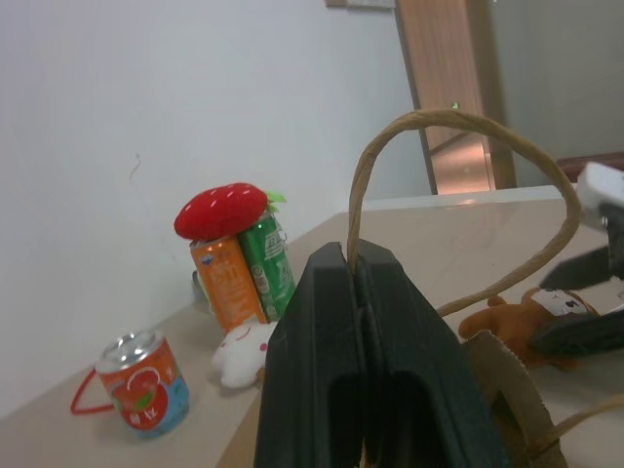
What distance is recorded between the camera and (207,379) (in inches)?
16.46

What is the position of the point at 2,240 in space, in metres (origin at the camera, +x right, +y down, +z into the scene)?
(-0.383, 0.006, 0.467)

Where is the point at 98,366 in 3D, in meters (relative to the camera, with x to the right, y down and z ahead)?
(-0.194, 0.120, 0.346)

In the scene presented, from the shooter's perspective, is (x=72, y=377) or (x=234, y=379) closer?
(x=234, y=379)

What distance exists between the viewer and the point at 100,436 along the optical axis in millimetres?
375

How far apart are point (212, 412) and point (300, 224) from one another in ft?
1.701

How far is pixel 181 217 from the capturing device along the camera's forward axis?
421mm

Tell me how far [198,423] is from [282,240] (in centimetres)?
22.9

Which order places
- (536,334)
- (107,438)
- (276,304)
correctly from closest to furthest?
(536,334) → (107,438) → (276,304)

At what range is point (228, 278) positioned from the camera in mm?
441

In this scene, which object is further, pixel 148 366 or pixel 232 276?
pixel 232 276

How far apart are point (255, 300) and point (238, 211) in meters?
0.110

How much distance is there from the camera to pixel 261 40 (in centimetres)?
79.7

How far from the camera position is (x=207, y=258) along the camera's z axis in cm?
43.5

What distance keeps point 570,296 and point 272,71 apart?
706 millimetres

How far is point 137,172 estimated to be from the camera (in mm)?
597

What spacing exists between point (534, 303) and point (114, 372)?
365 mm

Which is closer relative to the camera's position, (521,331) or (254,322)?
(521,331)

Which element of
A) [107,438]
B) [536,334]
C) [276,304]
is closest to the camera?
[536,334]

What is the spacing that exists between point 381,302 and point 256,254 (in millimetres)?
408

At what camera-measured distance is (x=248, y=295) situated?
17.77 inches

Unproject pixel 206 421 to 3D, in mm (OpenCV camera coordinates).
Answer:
(-98, 174, 354)

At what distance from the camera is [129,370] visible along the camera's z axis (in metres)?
0.336
